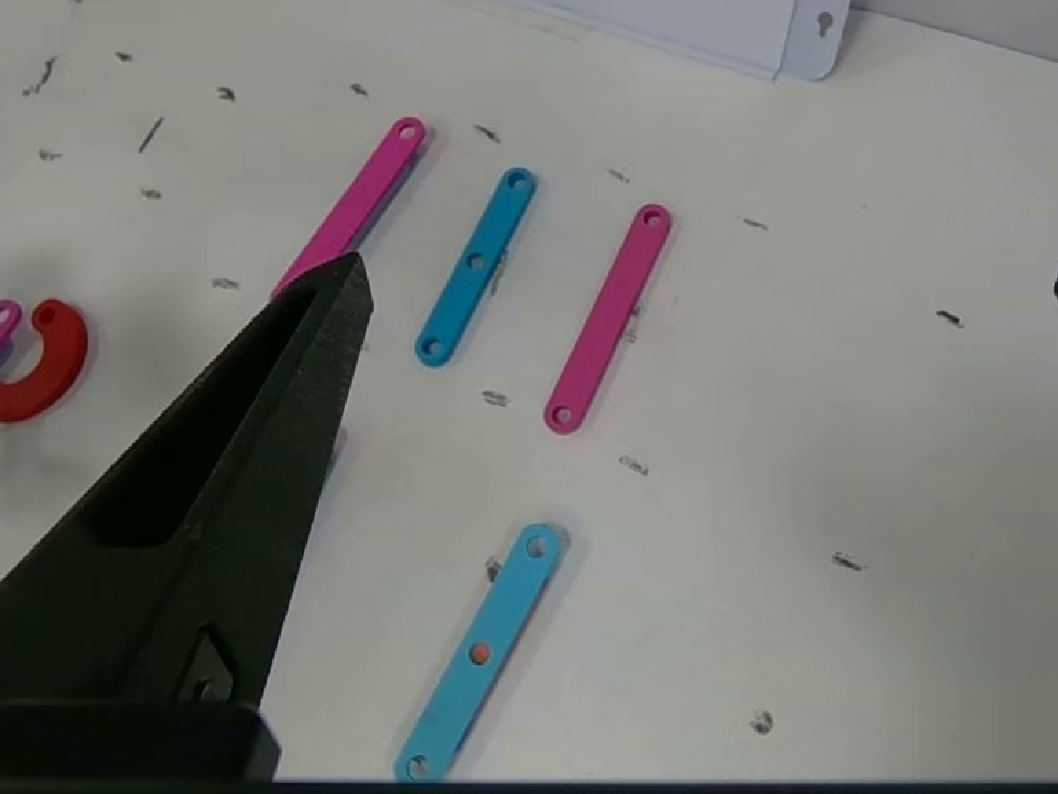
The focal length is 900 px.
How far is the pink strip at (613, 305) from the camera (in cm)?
46.8
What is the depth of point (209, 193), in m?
0.513
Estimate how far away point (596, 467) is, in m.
0.420
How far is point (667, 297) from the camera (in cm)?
45.2
